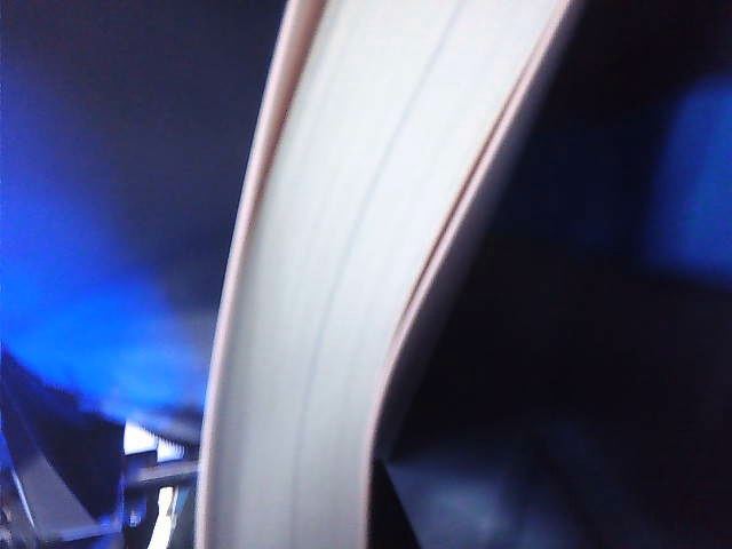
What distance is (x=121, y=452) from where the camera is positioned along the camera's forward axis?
0.24m

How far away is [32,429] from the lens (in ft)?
0.65

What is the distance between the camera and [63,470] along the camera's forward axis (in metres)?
0.21

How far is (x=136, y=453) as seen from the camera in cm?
24.7

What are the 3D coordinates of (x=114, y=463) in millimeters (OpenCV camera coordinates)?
(-115, 86, 234)

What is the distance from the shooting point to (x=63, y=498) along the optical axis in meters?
0.20

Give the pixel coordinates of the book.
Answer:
(332,297)

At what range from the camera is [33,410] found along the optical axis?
202mm

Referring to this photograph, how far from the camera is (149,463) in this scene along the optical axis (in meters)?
0.25

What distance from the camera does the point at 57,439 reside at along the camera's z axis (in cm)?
20.9
